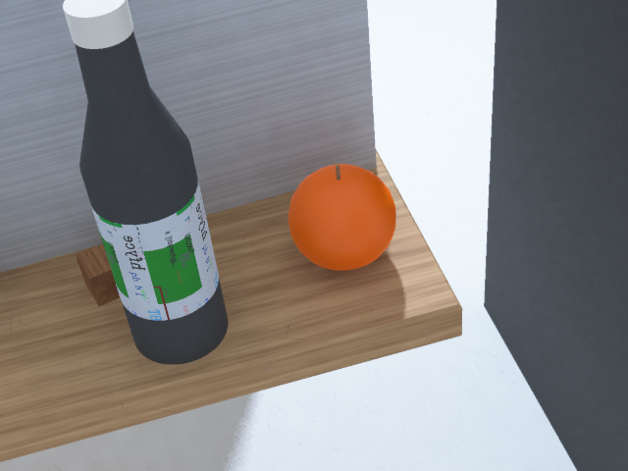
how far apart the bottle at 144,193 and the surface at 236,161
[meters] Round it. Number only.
0.17
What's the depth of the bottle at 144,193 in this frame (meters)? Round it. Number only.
0.52
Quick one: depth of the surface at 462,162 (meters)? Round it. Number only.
1.91
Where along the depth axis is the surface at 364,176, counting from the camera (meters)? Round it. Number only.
0.63
